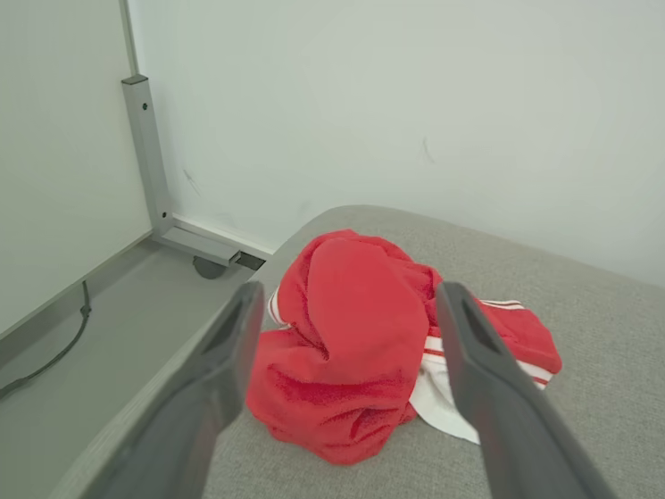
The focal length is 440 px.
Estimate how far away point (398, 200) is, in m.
0.68
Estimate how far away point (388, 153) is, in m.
0.64
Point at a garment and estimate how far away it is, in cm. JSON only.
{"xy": [350, 370], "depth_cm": 23.7}
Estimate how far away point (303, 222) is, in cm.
77.8
